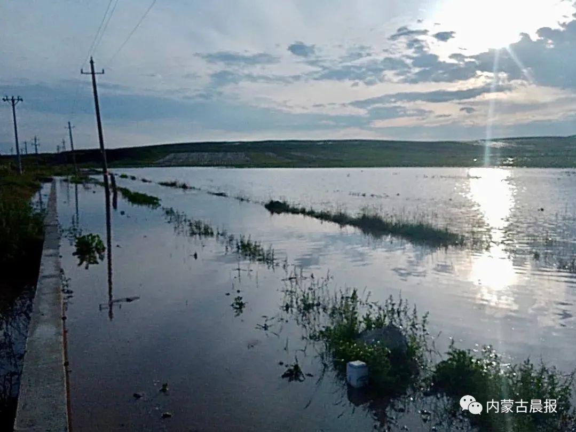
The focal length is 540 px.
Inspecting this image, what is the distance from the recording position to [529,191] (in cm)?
4043

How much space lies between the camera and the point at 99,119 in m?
36.4

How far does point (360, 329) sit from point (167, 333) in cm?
267

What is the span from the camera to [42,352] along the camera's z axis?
19.6 feet

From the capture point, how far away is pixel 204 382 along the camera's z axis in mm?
6004

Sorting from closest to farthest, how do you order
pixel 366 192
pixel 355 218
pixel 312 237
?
pixel 312 237 → pixel 355 218 → pixel 366 192

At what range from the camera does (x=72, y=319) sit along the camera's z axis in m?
8.21

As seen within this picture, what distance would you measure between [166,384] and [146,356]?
940 millimetres

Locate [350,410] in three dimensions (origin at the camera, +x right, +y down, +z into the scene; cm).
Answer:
(63, 194, 543)

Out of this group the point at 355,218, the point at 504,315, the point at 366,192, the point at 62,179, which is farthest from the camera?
the point at 62,179

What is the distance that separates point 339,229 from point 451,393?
48.1 feet

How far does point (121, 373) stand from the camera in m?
6.16

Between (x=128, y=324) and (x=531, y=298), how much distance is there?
7.21 meters

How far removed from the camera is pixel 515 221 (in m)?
23.3

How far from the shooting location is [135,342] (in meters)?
7.20

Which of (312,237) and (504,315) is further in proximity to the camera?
(312,237)

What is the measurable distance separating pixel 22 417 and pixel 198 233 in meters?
13.3

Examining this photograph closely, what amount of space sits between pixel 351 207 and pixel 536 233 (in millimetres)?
11487

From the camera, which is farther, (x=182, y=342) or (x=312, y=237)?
(x=312, y=237)

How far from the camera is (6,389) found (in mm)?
5704

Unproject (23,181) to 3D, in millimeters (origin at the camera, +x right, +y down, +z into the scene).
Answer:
(-18436, -2381, 37978)

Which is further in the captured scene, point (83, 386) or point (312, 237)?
point (312, 237)

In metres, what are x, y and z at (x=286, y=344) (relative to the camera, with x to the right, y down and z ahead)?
(-0.02, 1.71, 7.25)
